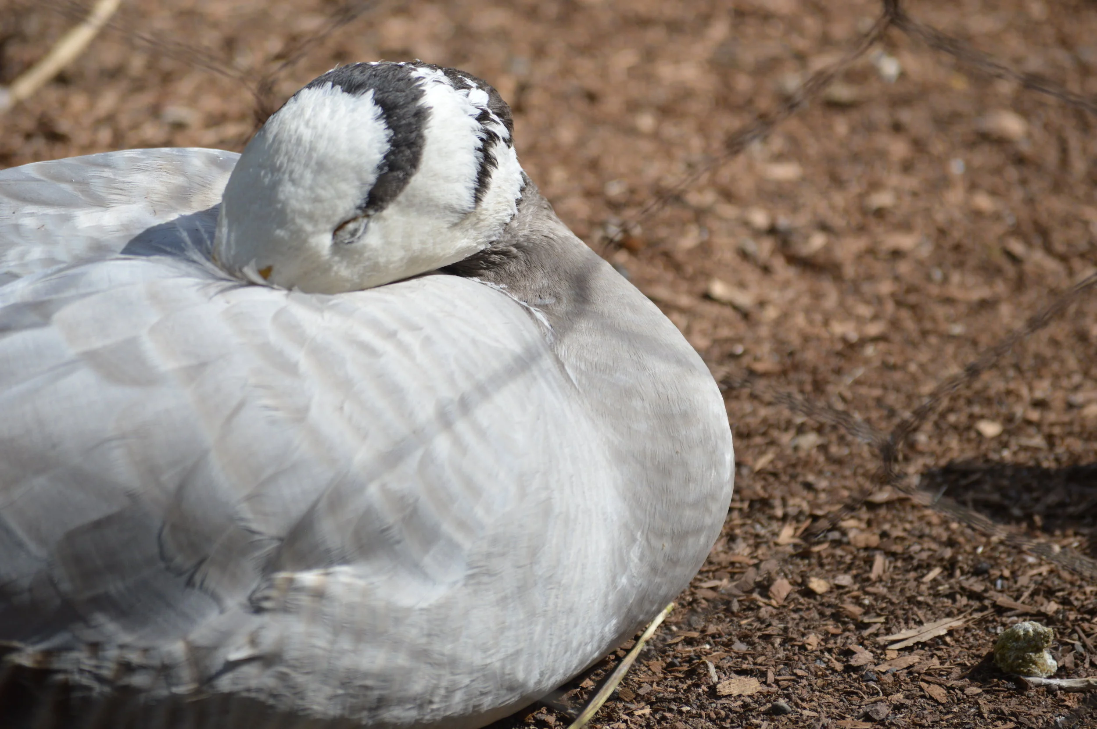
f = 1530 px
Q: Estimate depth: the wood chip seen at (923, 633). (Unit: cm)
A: Close to 40.2 cm.
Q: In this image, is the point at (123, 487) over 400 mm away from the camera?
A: no
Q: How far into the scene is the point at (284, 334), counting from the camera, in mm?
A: It's roughly 327 mm from the lens.
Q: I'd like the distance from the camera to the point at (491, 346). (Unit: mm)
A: Around 348 mm.
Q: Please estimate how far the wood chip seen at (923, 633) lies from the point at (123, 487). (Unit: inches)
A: About 8.3 in apart.
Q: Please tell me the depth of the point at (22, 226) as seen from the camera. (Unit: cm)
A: Maybe 36.6 cm.
